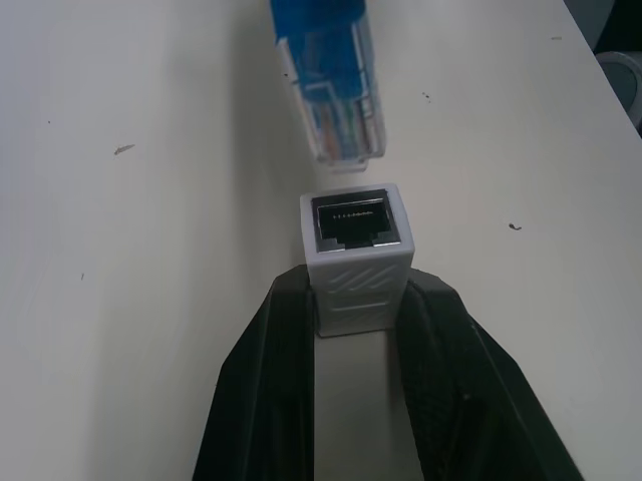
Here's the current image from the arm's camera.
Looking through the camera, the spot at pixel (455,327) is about seven centimetres away.
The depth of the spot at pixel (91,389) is ten centimetres.
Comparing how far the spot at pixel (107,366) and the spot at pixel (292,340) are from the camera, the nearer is the spot at pixel (292,340).
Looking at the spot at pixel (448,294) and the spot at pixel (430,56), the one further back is the spot at pixel (430,56).
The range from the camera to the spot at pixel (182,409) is nine centimetres.
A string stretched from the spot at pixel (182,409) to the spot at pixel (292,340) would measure four centimetres.
